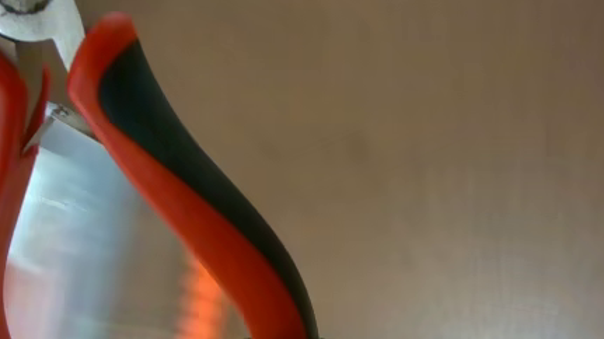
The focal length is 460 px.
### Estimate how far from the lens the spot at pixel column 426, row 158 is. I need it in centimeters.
Close to 26.9 cm.

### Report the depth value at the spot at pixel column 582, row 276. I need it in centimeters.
Roughly 26.1 cm.

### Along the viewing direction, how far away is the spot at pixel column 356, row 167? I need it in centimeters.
27.3 cm.

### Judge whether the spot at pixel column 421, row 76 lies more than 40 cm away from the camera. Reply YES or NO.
NO.

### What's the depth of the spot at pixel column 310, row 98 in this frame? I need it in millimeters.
Close to 276 mm.

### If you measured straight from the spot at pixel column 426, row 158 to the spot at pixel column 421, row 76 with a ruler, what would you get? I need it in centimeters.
I'd say 4.8 cm.

